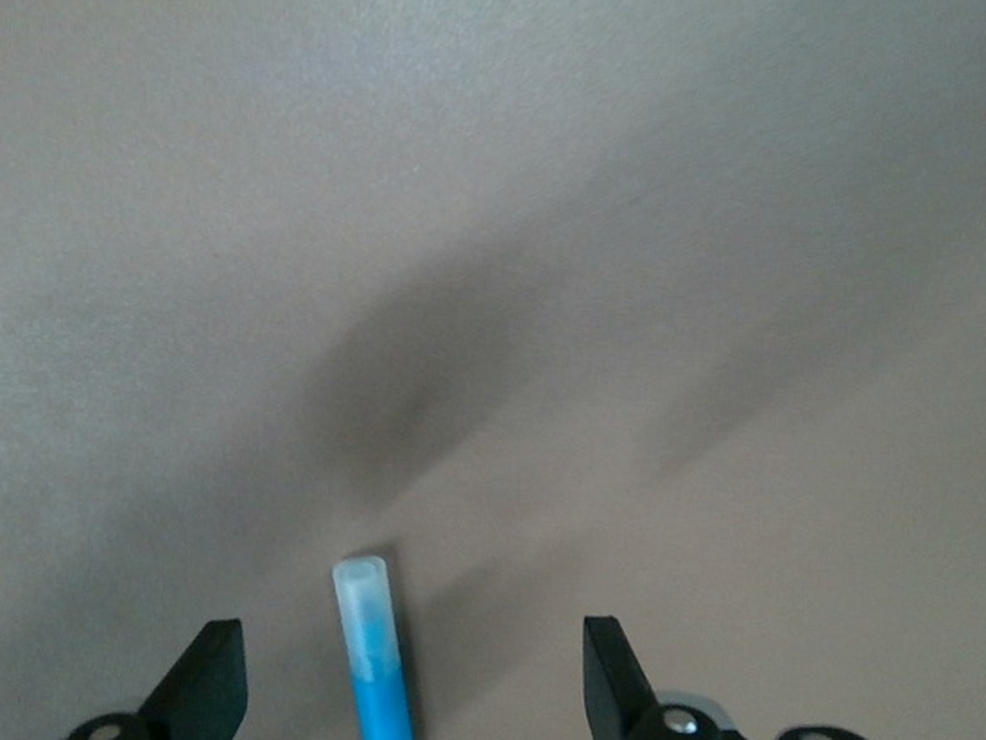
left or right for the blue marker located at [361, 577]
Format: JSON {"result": "left"}
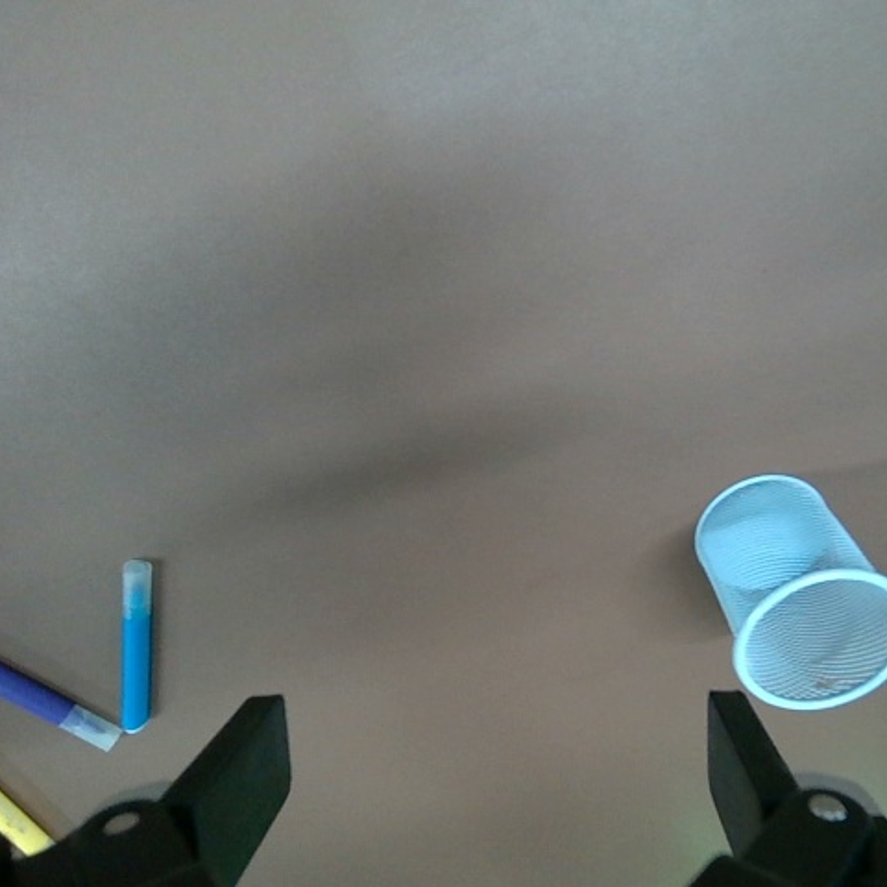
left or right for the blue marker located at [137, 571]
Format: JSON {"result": "left"}
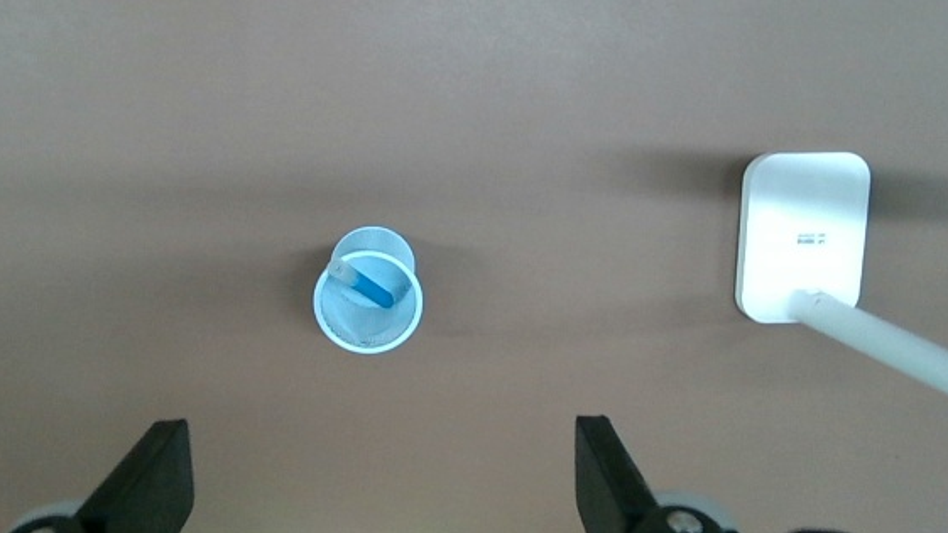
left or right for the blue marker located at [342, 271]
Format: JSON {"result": "left"}
